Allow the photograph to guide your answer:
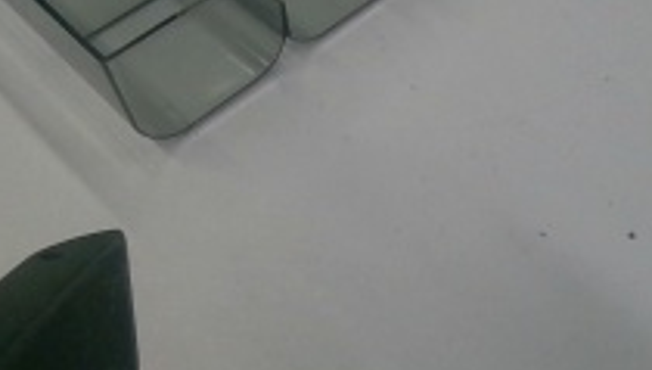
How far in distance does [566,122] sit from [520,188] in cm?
3.1

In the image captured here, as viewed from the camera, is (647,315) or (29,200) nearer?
(647,315)

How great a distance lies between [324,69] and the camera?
239 millimetres

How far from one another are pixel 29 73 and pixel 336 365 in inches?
6.08

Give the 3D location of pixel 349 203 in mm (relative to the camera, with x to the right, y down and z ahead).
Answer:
(7, 6, 208)

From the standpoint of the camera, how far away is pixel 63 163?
0.222 metres

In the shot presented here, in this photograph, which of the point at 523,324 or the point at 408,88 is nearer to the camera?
the point at 523,324

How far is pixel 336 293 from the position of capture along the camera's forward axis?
192mm

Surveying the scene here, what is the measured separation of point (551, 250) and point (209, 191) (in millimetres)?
105

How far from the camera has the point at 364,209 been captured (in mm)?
206

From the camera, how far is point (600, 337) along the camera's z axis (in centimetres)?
18.1

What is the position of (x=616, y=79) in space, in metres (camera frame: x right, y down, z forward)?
(0.099, -0.036, 0.229)

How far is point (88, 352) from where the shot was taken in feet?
0.271

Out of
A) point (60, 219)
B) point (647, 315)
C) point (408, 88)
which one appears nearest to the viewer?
point (647, 315)

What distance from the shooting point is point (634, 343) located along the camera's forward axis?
0.179 m

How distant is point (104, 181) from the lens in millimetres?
217

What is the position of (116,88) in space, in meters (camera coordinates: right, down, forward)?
(-0.059, -0.027, 0.193)

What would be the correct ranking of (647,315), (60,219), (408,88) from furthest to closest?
(408,88) → (60,219) → (647,315)

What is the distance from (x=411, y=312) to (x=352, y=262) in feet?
0.075

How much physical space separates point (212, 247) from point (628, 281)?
121mm

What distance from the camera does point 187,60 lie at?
0.203 m

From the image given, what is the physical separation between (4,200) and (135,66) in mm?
66
